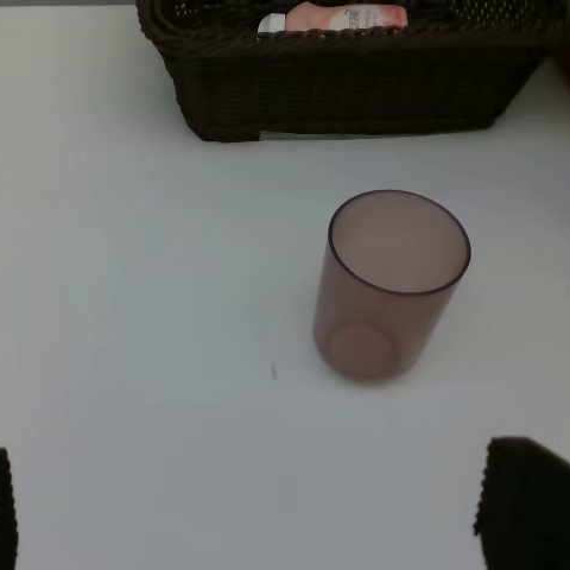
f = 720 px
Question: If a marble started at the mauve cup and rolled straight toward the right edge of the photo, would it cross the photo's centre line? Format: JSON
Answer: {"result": "no"}

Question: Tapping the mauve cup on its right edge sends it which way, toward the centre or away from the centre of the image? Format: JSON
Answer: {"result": "toward the centre"}

